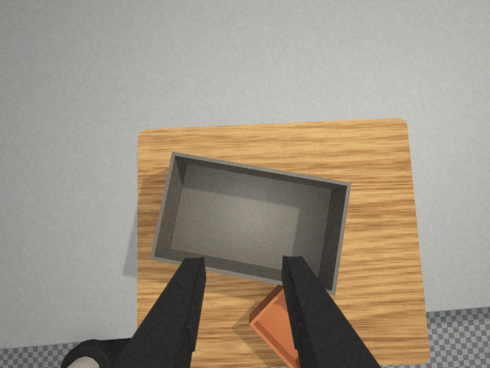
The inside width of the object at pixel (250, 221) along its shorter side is 15.8 cm.
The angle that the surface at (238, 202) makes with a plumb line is 90 deg.
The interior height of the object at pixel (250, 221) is 7.6 cm.
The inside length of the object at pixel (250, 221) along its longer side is 27.0 cm.
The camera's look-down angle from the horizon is 84 deg.
